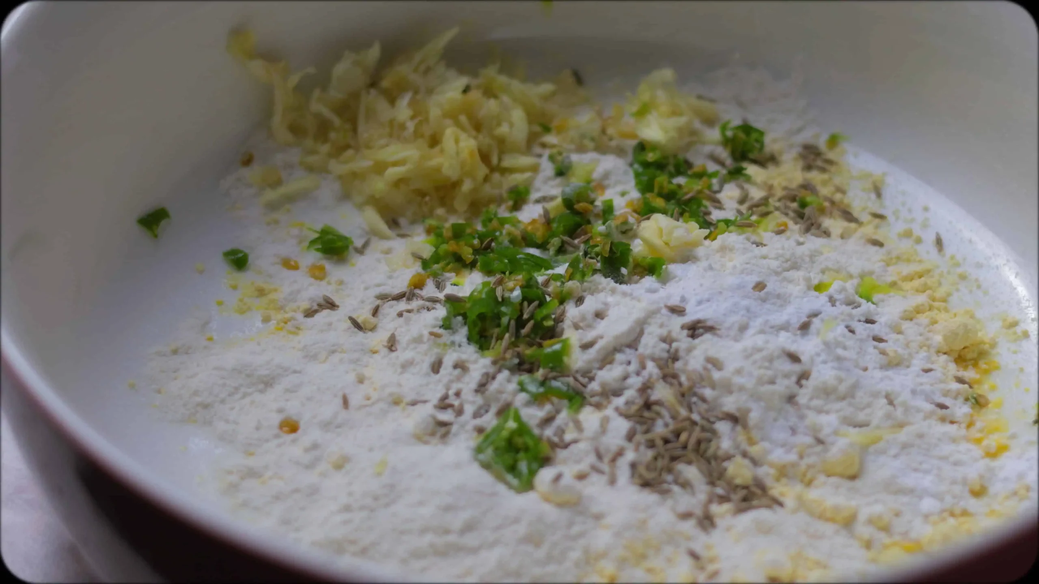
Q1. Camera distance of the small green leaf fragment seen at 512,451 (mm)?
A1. That's 214 mm.

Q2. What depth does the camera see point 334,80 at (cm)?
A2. Somewhere near 29.3 cm.

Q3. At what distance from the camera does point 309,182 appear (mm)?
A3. About 280 mm from the camera.

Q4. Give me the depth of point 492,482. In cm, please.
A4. Looks like 21.0 cm.

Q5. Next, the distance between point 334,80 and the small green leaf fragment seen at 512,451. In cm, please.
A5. About 11.7 cm, straight-line.

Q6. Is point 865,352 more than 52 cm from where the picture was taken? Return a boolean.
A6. false

